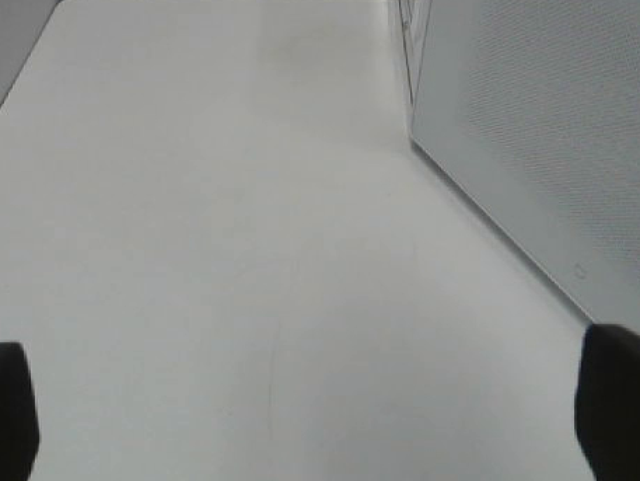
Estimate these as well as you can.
The distance from the camera to the point at (345, 28) exceeds that to the point at (182, 119) by 9.0 centimeters.
Of the two, the point at (380, 174) and the point at (621, 250), the farther is the point at (380, 174).
The table at pixel (205, 201) has a depth from the camera of 50.7 centimeters.
The range from the camera to the point at (336, 9) is 67.8 centimeters.
The camera depth at the point at (521, 0) is 37.5 centimeters.
The picture puts the point at (488, 183) at a depth of 47.1 centimeters.
Between the table at pixel (205, 201) and the point at (336, 9), the distance is 28.3 centimeters.
